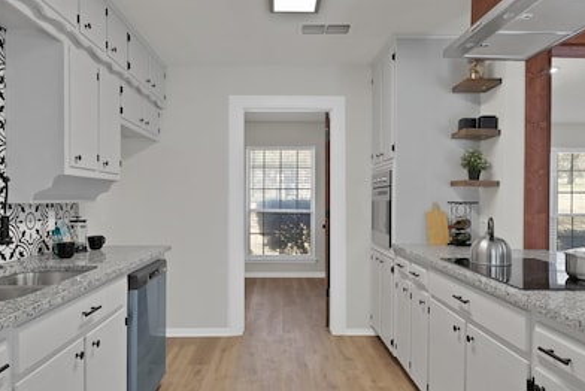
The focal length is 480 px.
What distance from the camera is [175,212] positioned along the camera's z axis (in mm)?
4485

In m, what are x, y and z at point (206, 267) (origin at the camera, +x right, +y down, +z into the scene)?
(-0.82, 0.69, 4.49)

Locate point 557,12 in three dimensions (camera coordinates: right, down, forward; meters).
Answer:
(1.08, -0.74, 1.99)

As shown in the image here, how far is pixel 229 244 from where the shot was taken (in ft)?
14.7

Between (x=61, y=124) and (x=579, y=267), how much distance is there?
250 cm

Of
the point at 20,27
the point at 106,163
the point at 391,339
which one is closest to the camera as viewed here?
the point at 20,27

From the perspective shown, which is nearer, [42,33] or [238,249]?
[42,33]

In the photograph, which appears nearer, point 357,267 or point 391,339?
point 391,339

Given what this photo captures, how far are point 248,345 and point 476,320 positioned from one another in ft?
8.16

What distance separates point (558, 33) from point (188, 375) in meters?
3.09

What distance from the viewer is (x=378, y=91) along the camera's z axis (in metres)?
4.31

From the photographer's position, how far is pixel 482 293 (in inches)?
82.1

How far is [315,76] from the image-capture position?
179 inches

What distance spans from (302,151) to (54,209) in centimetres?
506

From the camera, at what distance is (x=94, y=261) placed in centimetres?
259

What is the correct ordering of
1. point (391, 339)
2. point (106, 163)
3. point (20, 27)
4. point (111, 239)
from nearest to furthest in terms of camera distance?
1. point (20, 27)
2. point (106, 163)
3. point (391, 339)
4. point (111, 239)

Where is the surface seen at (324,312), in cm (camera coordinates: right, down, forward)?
(36, 133, 538)

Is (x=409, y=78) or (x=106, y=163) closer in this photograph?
(x=106, y=163)

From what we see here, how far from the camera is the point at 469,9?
3313 millimetres

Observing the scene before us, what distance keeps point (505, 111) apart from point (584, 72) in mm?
807

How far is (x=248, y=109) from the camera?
4.59 meters

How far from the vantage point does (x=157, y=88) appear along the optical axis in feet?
13.7

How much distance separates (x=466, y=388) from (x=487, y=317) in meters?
0.46
